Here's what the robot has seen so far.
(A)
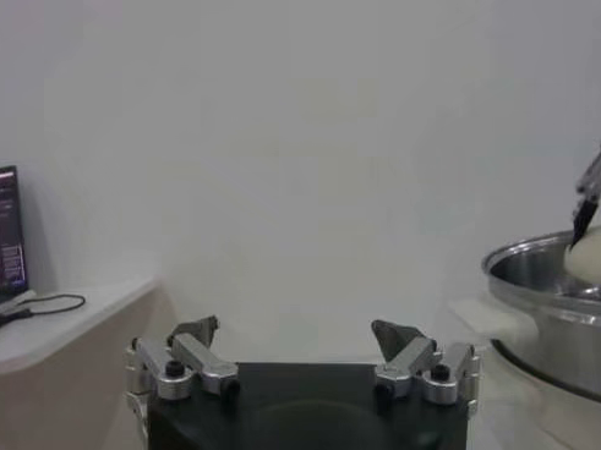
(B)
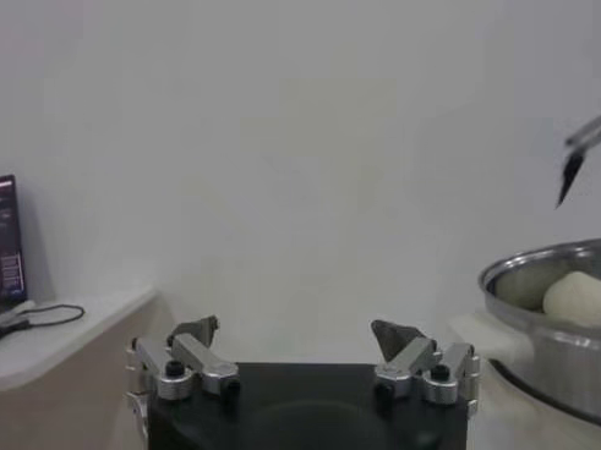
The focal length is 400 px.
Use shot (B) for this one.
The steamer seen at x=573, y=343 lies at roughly 29.7cm from the camera.
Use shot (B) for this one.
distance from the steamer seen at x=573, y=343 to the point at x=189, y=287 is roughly 61.7cm
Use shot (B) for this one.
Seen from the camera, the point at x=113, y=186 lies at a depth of 75.4cm.
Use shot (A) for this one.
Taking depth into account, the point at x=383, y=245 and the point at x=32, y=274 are 69.8cm apart.
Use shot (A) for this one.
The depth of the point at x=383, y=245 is 71.6cm.
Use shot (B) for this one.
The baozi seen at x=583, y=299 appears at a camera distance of 44.0cm.
